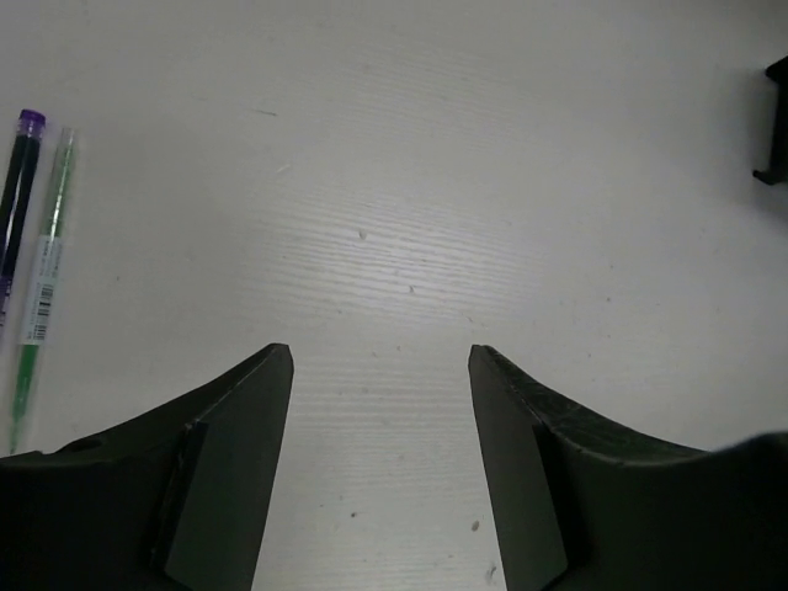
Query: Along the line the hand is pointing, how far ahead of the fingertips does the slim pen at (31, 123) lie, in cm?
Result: 11.8 cm
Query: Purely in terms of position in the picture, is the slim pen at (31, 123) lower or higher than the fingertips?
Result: higher
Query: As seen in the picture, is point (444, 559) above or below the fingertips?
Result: below
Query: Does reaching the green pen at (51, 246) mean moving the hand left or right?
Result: left
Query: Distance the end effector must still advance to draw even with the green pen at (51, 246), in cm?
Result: 7.3 cm
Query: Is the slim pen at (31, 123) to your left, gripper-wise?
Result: yes
